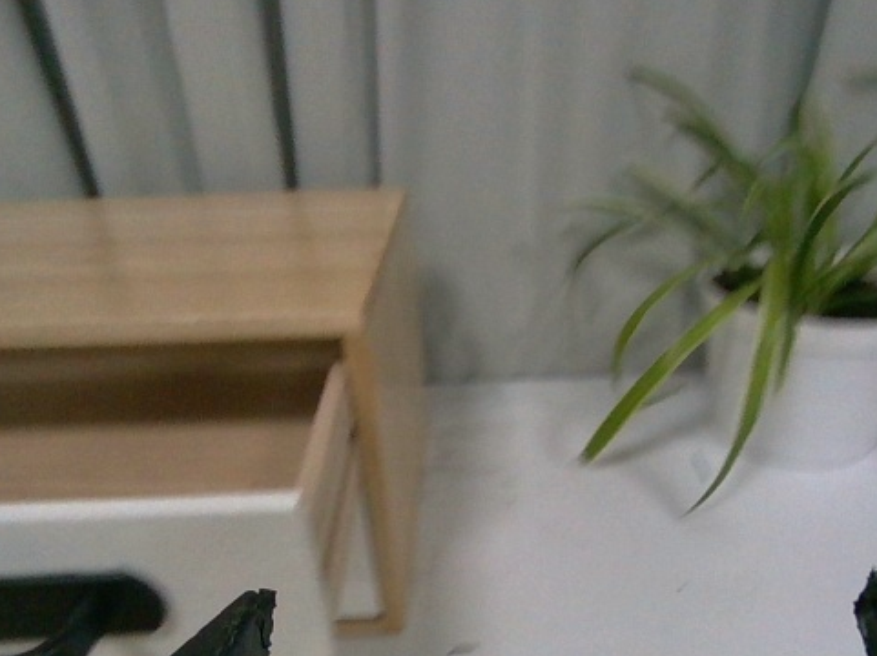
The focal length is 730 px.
Check the distance from my fingertips to the black handle at x=19, y=609.
About 22.2 cm.
